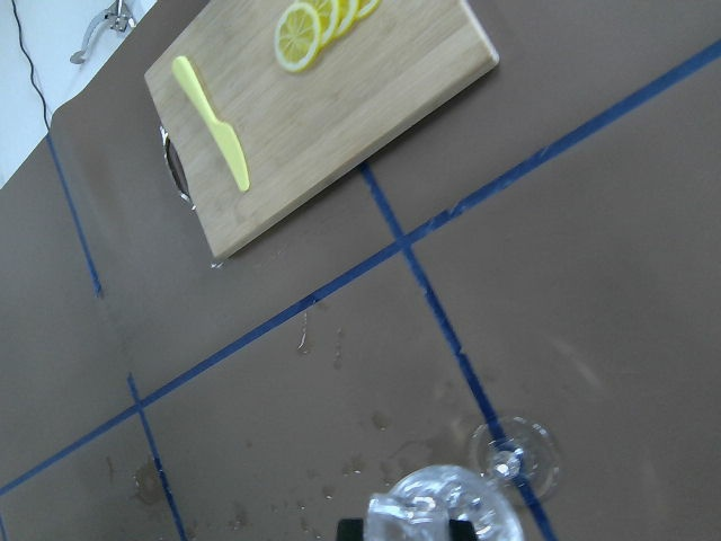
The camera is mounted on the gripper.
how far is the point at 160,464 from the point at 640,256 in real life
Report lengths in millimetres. 550 millimetres
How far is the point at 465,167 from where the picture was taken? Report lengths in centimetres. 41.9 centimetres
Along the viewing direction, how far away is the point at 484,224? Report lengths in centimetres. 41.2 centimetres
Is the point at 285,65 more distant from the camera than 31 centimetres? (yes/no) Yes
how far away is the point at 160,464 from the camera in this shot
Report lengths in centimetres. 60.9 centimetres
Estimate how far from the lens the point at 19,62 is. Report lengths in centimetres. 94.7 centimetres
